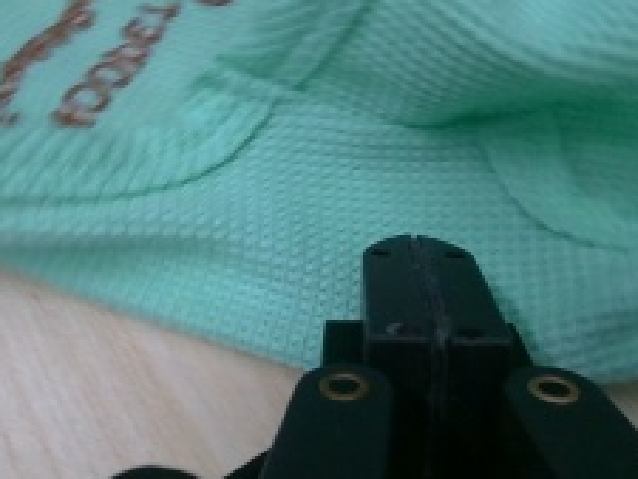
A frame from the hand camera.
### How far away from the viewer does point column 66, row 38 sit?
roughly 5 in

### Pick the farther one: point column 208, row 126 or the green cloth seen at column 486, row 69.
point column 208, row 126

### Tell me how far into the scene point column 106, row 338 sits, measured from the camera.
roughly 4 in

